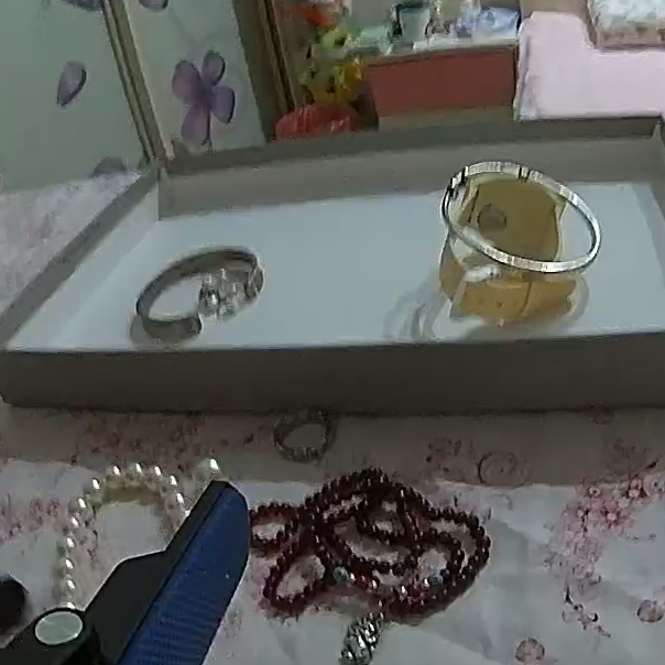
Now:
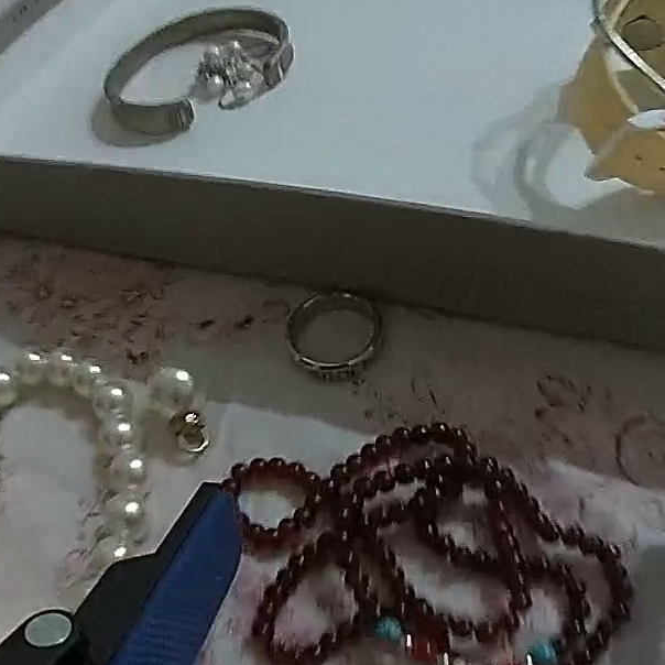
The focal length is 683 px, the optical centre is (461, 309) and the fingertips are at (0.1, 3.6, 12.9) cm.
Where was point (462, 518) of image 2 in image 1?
[383, 517]
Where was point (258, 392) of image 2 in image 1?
[260, 473]
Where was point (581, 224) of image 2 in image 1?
[449, 343]
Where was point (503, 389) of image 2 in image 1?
[408, 449]
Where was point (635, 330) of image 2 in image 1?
[482, 400]
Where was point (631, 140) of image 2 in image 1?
[470, 291]
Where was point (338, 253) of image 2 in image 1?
[300, 387]
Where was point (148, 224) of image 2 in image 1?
[179, 386]
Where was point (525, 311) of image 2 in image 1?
[414, 401]
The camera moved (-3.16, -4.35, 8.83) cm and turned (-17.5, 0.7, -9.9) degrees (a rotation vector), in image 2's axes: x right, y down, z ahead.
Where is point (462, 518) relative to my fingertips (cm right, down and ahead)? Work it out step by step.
Same point in image 1: (383, 517)
Lens distortion: small
With the camera's turn undone = (383, 517) rotated by (17.5, -0.7, 9.9) degrees = (362, 287)
Disparity in y = 287 - 518 = -231 px
Pixels from centre = 287 - 309 = -22 px
Depth = (focal length * move down - pixels from centre * move ahead) / disparity = (683 * (-4.35) - (-22) * 8.83) / (-231) = (-2971.05 - (-194.26)) / (-231) = -2776.79 / (-231) = 12.0 cm
Right of the camera = (x - centre x) * depth / focal length = (462 - 461) * 12.0 / 683 = 0.0 cm
Down from the camera = (y - centre y) * depth / focal length = (518 - 309) * 12.0 / 683 = 3.7 cm
Offset = (right, down, depth) - fingertips = (0.0, 3.7, 12.0) - (0.1, 3.6, 12.9) = (-0.1, 0.1, -0.9) cm
Is that point where the fingertips would close? yes
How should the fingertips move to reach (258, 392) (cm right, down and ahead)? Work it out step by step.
Same point in image 1: (260, 473)
Lens distortion: small
With the camera's turn undone = (260, 473) rotated by (17.5, -0.7, 9.9) degrees = (248, 225)
Disparity in y = 225 - 392 = -167 px
Pixels from centre = 225 - 309 = -84 px
Depth = (focal length * move down - pixels from centre * move ahead) / disparity = (683 * (-4.35) - (-84) * 8.83) / (-167) = (-2971.05 - (-741.72)) / (-167) = -2229.33 / (-167) = 13.3 cm
Right of the camera = (x - centre x) * depth / focal length = (258 - 461) * 13.3 / 683 = -4.0 cm
Down from the camera = (y - centre y) * depth / focal length = (392 - 309) * 13.3 / 683 = 1.6 cm
Offset = (right, down, depth) - fingertips = (-4.0, 1.6, 13.3) - (0.1, 3.6, 12.9) = (-4.1, -2.0, 0.4) cm
Is that point where the fingertips would close? maybe
